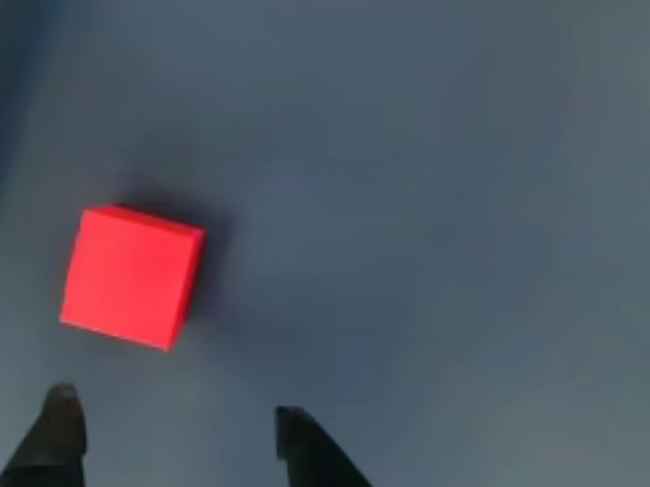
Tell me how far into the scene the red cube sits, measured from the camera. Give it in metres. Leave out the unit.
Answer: 0.175
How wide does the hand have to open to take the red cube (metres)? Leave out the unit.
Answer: 0.033
